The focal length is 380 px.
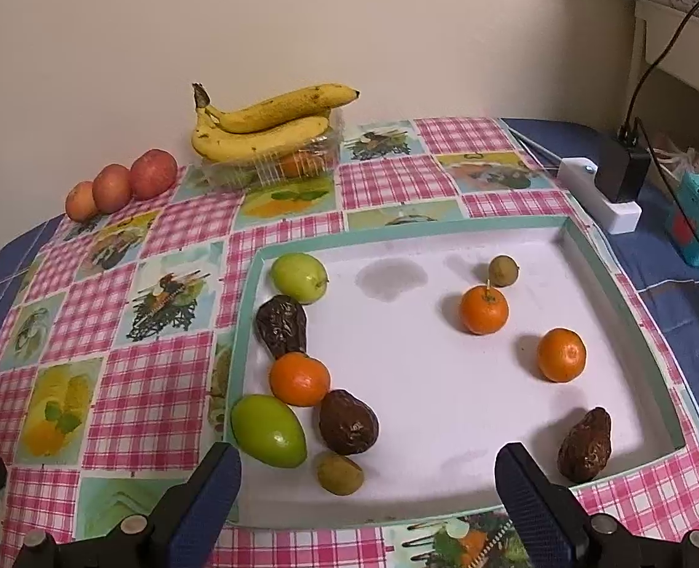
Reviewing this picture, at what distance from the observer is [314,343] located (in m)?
0.281

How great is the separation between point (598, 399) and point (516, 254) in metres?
0.152

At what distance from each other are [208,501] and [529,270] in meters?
0.303

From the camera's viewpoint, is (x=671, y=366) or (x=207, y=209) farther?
(x=207, y=209)

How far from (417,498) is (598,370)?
16.2 cm

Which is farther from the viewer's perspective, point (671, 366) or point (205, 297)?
point (205, 297)

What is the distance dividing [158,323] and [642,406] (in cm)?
41.7

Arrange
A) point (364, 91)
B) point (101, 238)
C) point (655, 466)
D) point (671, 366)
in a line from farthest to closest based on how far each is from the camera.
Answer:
point (364, 91) > point (101, 238) > point (671, 366) > point (655, 466)

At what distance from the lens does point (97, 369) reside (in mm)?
302

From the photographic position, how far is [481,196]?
374 millimetres

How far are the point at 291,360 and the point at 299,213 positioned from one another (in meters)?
0.203

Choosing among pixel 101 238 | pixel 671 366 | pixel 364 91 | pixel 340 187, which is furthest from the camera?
pixel 364 91

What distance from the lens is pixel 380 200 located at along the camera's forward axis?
1.281ft

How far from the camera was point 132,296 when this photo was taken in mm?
363

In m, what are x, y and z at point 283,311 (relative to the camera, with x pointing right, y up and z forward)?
(-0.048, -0.020, 0.270)

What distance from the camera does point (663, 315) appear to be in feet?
0.821

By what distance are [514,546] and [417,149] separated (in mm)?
465

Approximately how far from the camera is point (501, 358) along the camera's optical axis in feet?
0.813

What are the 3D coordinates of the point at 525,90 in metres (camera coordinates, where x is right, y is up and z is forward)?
(0.278, 0.330, 0.513)

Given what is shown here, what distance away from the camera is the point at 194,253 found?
1.265 feet

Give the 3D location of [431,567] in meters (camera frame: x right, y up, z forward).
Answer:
(0.045, -0.154, 0.161)

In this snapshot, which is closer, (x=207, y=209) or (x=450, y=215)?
(x=450, y=215)

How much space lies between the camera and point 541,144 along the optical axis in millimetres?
475
